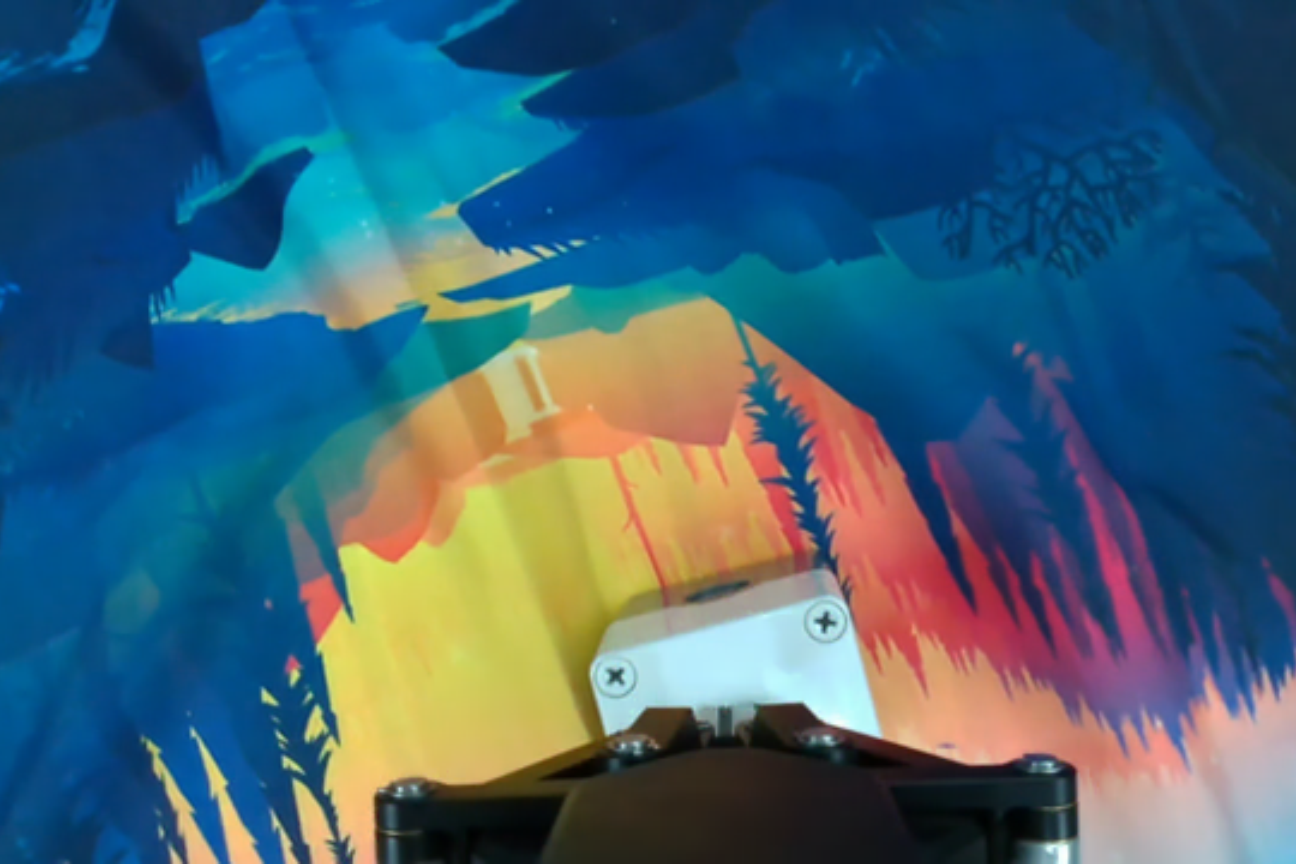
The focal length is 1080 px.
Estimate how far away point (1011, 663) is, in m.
0.382
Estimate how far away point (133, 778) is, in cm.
38.6
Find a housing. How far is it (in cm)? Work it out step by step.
Location: (730, 654)
Opposite edges: (601, 643), (858, 645)
Apparent size = √((858 − 601)² + (645 − 643)²) = 257 px
Actual size ≈ 7.5 cm
Depth = focal length × actual size ÷ apparent size = 1080 × 7.5 ÷ 257 = 31.5 cm
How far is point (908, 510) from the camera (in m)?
0.379
